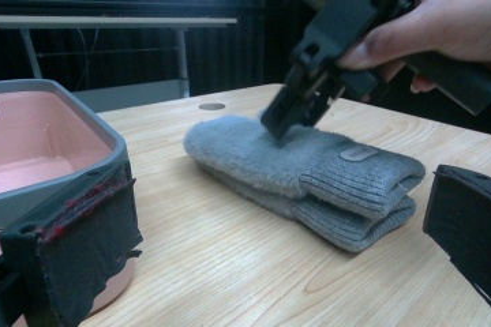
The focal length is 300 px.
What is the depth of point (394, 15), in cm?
17.8
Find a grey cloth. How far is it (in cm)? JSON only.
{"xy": [317, 165], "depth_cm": 21.2}
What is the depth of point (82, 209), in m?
0.07
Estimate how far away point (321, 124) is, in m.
0.46
